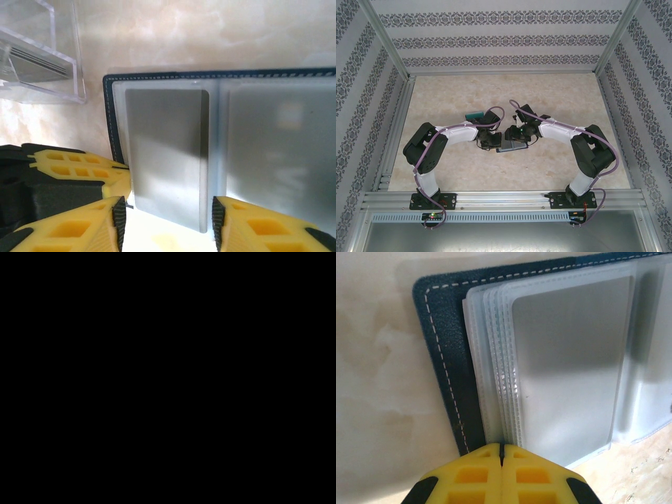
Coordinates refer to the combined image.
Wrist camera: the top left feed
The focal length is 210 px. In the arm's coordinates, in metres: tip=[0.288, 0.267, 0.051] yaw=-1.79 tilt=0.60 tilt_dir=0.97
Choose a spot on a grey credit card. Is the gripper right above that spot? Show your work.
Grey credit card: pixel (165, 152)
Going straight down, the gripper lands at: (195, 180)
Offset right in the image ~ -0.019 m
Offset up in the image ~ 0.013 m
Image right, in the arm's axes = (cos(yaw), sin(yaw)) = (cos(-1.79), sin(-1.79)) = (-0.217, -0.976)
Image up, in the arm's axes = (-sin(yaw), cos(yaw)) = (0.976, -0.217)
Move = offset right * image right + offset up * image up = -0.019 * (-0.217, -0.976) + 0.013 * (0.976, -0.217) = (0.017, 0.016) m
Target = tip + move = (0.288, 0.267) + (0.017, 0.016) = (0.305, 0.283) m
Length of the move = sqrt(0.017**2 + 0.016**2) = 0.023 m
Lined up (within 0.02 m)? 0.023 >= 0.02, so no
